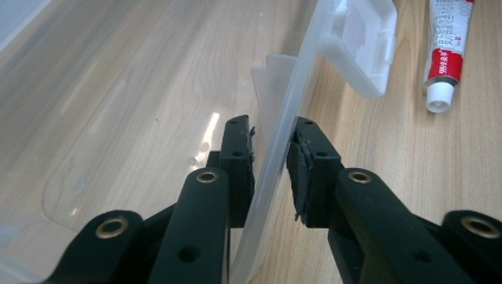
Compute the real length of the lid located at [439, 90]. Use mm. No need to be exact. Digits only.
21
